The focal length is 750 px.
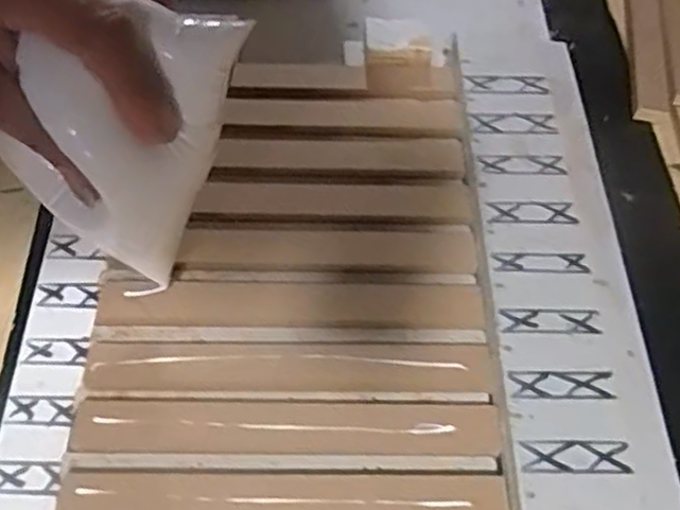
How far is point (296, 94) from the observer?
1.429 feet

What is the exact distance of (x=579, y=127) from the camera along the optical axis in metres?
0.431

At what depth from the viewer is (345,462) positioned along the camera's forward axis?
0.318 m

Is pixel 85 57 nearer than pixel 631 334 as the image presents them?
Yes

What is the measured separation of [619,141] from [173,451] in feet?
1.126

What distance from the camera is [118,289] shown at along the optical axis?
1.170 feet

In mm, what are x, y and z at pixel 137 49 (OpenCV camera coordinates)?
(-71, -72, 263)

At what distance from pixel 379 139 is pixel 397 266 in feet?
0.283

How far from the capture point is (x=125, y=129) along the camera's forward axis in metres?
0.271

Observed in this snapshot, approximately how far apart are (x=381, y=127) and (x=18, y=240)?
0.714 feet

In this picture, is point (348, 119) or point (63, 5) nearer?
point (63, 5)

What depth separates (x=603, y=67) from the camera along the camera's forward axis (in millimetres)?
520

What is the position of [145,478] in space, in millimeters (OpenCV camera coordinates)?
(-80, 93, 308)

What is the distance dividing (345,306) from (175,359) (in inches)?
3.28

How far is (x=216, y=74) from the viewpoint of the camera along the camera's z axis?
0.281 metres

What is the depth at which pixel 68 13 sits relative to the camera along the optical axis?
247 mm

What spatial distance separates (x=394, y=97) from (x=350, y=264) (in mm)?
122

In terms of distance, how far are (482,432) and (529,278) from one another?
0.078 meters

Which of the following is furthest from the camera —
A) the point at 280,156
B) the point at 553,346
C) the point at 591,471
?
the point at 280,156

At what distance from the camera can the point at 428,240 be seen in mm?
383

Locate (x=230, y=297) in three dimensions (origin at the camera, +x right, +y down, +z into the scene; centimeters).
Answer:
(-5.2, 2.0, 35.8)

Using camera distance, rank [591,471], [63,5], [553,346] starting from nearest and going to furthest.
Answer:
[63,5] < [591,471] < [553,346]

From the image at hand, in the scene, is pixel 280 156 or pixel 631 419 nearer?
pixel 631 419
